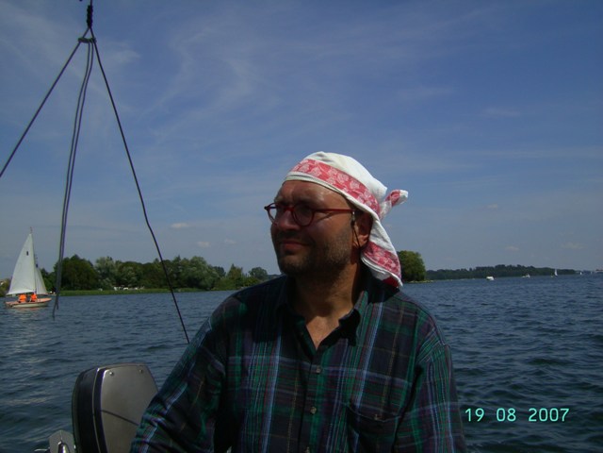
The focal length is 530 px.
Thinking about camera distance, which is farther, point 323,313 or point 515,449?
point 515,449

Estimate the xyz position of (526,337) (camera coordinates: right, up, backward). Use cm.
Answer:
(608, -300, -1434)

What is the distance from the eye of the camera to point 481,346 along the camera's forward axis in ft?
42.2

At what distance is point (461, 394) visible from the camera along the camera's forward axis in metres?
8.24

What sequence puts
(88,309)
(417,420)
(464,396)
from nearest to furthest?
(417,420) → (464,396) → (88,309)

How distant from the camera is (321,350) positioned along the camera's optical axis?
2.04 metres

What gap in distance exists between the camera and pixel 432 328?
2.07 metres

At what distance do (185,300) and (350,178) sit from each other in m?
50.9

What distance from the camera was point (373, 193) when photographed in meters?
2.24

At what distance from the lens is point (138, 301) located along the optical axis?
178 feet

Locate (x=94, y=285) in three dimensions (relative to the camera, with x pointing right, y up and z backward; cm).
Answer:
(-3006, -856, -7700)

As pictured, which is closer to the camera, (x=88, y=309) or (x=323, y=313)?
(x=323, y=313)

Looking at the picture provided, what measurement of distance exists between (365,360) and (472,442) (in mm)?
5043

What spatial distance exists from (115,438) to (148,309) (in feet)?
123

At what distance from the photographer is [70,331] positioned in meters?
22.3

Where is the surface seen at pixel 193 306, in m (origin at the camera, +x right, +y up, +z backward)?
(-7.67, -5.66, -37.66)

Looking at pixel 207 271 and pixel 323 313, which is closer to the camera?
pixel 323 313

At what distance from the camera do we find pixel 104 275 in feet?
255

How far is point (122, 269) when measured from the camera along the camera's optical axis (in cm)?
7988

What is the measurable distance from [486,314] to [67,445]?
21.2m

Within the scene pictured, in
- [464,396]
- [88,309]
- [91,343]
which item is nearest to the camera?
[464,396]

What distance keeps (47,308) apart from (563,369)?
46809 millimetres

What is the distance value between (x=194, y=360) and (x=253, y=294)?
1.20 feet
